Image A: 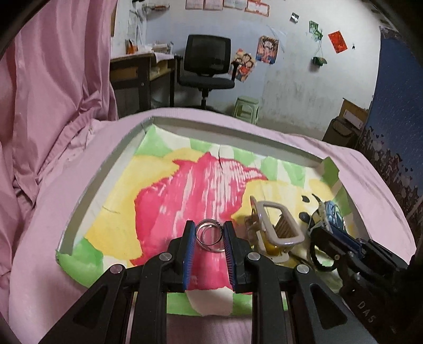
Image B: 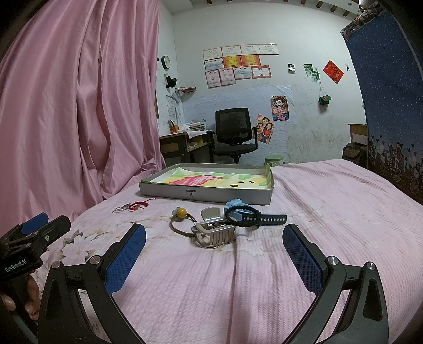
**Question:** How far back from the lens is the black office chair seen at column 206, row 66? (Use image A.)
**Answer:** Approximately 1338 mm.

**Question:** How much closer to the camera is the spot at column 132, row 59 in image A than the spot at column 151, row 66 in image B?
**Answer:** 604 mm.

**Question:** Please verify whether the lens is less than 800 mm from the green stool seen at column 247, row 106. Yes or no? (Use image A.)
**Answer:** No.

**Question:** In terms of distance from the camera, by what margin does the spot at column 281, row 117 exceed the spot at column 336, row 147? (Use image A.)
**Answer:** Approximately 1512 mm.

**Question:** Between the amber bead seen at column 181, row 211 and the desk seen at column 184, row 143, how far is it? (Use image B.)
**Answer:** Approximately 997 mm.

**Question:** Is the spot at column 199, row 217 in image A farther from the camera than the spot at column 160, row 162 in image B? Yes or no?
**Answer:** No.

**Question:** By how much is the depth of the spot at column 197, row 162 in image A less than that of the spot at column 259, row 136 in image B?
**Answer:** 1946 mm.

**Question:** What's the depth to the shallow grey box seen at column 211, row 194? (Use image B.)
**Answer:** Approximately 357 mm.

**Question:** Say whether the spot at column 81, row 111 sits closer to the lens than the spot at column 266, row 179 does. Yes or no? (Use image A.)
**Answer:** No.

